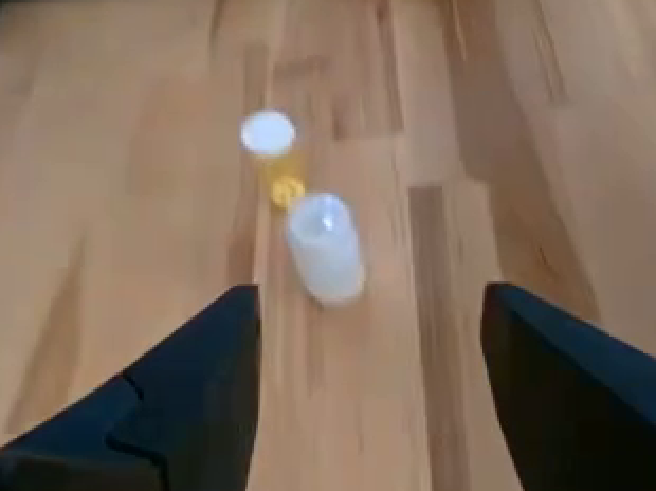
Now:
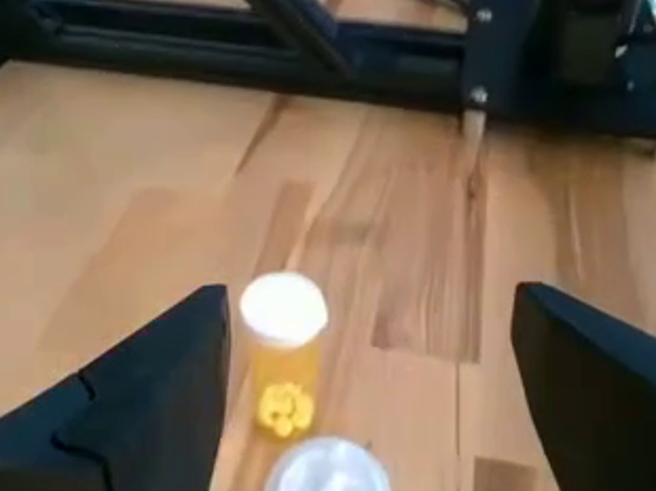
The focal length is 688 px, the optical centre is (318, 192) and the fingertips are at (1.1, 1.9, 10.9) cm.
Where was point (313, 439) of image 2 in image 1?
[305, 199]
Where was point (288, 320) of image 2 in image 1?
[274, 140]
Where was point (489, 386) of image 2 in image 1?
[413, 143]
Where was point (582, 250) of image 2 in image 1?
[464, 38]
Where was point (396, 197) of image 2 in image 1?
[328, 32]
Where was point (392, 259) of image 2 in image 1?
[333, 78]
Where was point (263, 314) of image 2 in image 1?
[257, 140]
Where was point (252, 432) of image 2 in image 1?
[271, 210]
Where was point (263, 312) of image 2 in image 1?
[257, 139]
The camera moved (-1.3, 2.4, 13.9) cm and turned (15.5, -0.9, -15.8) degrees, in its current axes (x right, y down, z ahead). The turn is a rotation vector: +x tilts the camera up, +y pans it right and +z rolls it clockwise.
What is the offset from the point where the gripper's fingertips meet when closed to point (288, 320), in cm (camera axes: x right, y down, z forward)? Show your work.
Match in image 1: (274, 140)
Lens distortion: small
With the camera's turn undone = (274, 140) rotated by (-15.5, 0.9, 15.8) degrees = (274, 317)
Disparity in x = 274 - 288 = -14 px
Pixels from centre = 274 - 318 = -44 px
Depth = (focal length * move right - pixels from centre * move ahead) / disparity = (688 * (-1.3) - (-44) * 13.9) / (-14) = (-894.4 - (-611.6)) / (-14) = -282.8 / (-14) = 20.2 cm
Right of the camera = (x - centre x) * depth / focal length = (288 - 318) * 20.2 / 688 = -0.9 cm
Down from the camera = (y - centre y) * depth / focal length = (320 - 192) * 20.2 / 688 = 3.8 cm
Offset = (right, down, depth) - fingertips = (-0.9, 3.8, 20.2) - (1.1, 1.9, 10.9) = (-2.0, 1.9, 9.3) cm
Between the fingers? no
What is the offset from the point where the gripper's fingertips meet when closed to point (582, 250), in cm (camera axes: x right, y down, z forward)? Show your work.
Match in image 1: (464, 38)
Lens distortion: small
With the camera's turn undone = (464, 38) rotated by (-15.5, 0.9, 15.8) degrees = (484, 270)
Disparity in x = 484 - 582 = -98 px
Pixels from centre = 484 - 318 = 166 px
Depth = (focal length * move right - pixels from centre * move ahead) / disparity = (688 * (-1.3) - 166 * 13.9) / (-98) = (-894.4 - 2307.4) / (-98) = -3201.8 / (-98) = 32.7 cm
Right of the camera = (x - centre x) * depth / focal length = (582 - 318) * 32.7 / 688 = 12.5 cm
Down from the camera = (y - centre y) * depth / focal length = (250 - 192) * 32.7 / 688 = 2.8 cm
Offset = (right, down, depth) - fingertips = (12.5, 2.8, 32.7) - (1.1, 1.9, 10.9) = (11.4, 0.9, 21.8) cm
Between the fingers? no
